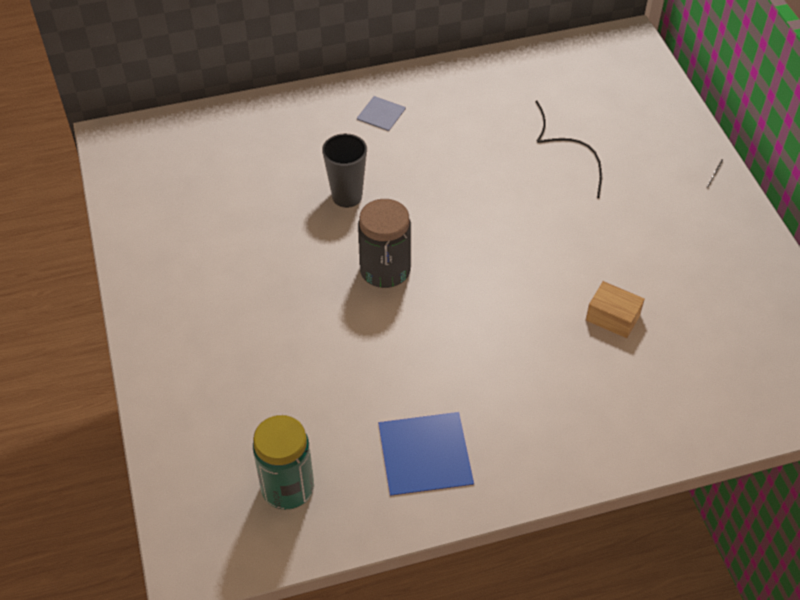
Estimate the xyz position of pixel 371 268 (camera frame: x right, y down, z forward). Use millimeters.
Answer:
(-40, -44, 1593)

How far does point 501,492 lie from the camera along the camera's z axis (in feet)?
4.676

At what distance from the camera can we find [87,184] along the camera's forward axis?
69.08 inches

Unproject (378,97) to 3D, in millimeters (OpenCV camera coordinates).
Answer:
(-36, -335, 1870)

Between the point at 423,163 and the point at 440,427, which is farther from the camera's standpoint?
the point at 423,163

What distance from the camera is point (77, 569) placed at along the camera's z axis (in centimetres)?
229.2

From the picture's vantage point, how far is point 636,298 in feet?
5.143

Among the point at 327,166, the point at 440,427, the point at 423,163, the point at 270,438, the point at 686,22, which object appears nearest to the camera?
the point at 270,438

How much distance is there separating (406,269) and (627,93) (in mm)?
547

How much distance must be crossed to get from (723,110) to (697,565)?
951 mm

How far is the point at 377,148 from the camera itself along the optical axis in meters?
1.802

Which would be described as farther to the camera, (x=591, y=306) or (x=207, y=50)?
(x=207, y=50)

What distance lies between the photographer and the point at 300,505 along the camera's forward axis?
4.613 feet

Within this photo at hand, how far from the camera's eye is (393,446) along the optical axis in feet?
4.800

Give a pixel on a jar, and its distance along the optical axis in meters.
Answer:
(283, 462), 1.318 meters

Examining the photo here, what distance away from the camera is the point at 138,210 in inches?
67.76

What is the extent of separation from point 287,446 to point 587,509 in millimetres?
390

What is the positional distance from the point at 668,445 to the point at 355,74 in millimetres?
838
